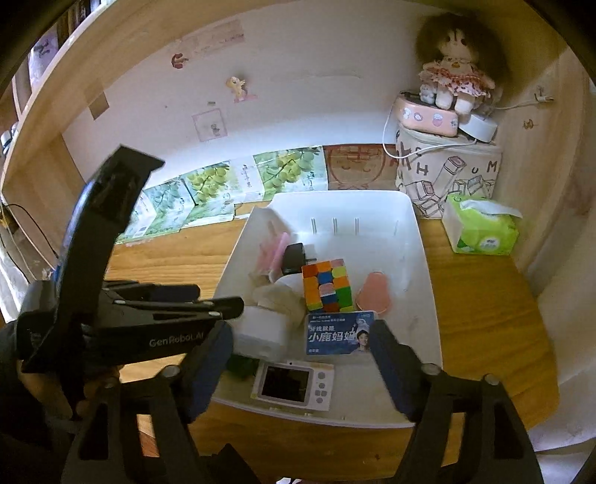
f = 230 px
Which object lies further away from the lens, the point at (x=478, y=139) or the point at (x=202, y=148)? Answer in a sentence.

Comparing the point at (x=478, y=139) with the point at (x=202, y=148), the object at greater depth is the point at (x=202, y=148).

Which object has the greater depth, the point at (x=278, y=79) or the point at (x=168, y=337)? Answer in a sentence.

Of the point at (x=278, y=79) and the point at (x=168, y=337), the one farther from the camera is the point at (x=278, y=79).

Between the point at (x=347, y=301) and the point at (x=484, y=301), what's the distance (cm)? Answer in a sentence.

The distance from the point at (x=347, y=301) to the point at (x=484, y=301) is 22.4 centimeters.

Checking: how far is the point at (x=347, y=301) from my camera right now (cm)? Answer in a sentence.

From the viewpoint of this photo, the point at (x=347, y=301) is 26.2 centimeters away.

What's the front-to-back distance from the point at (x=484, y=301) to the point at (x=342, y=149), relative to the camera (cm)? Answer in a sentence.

Relative to the point at (x=484, y=301), the point at (x=342, y=149) is further back by 18.0 centimeters.

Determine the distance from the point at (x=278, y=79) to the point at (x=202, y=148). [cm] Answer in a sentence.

The distance of the point at (x=278, y=79) from the point at (x=202, y=148) is about 23.5 centimeters.

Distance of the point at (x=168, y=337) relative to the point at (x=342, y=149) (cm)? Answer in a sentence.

The distance separating the point at (x=342, y=149) and the point at (x=168, y=337) is roughly 47.1 centimeters.

